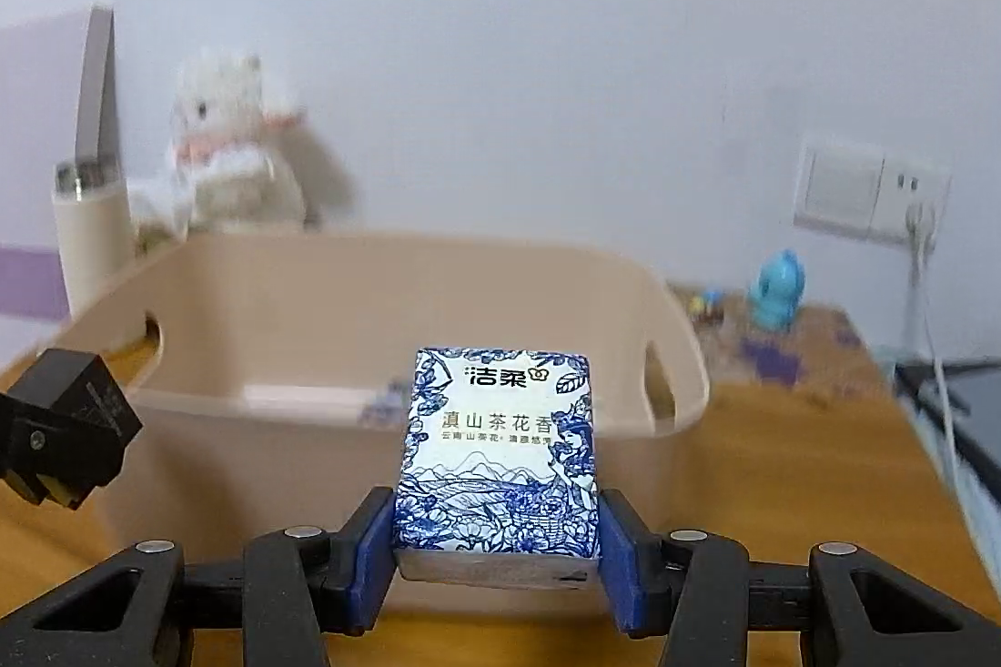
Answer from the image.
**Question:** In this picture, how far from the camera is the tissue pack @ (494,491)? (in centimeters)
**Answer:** The tissue pack @ (494,491) sits about 13.8 centimeters away.

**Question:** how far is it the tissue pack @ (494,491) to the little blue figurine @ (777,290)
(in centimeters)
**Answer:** Around 53.7 centimeters.

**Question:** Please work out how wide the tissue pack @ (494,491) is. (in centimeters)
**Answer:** Somewhere near 4.1 centimeters.

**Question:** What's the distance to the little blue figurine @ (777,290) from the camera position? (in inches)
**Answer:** 23.7 inches or so.

